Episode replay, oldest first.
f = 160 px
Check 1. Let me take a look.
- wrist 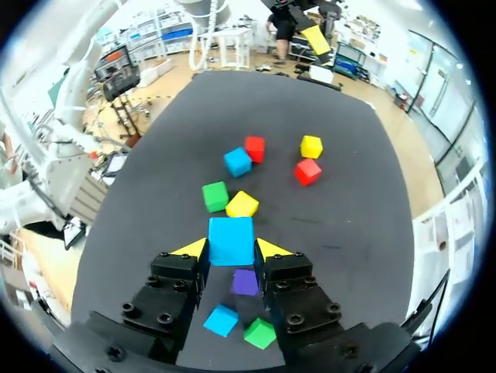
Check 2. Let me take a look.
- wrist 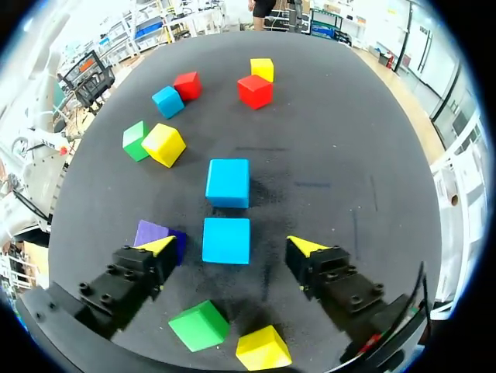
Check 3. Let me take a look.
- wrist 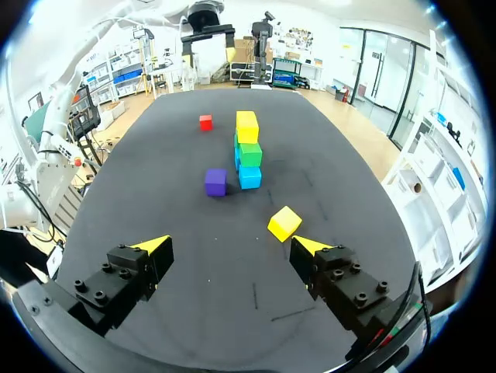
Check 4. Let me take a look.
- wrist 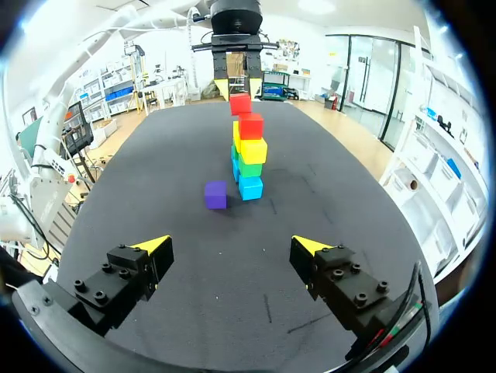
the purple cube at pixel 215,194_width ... 3 cm
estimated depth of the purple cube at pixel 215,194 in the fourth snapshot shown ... 23 cm
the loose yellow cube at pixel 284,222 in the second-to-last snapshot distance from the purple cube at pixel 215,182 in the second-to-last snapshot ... 11 cm
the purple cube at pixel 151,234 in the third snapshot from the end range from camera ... 10 cm
